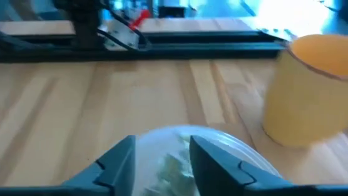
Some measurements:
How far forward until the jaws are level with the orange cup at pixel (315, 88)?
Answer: 67 mm
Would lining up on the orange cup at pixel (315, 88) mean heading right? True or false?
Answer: true
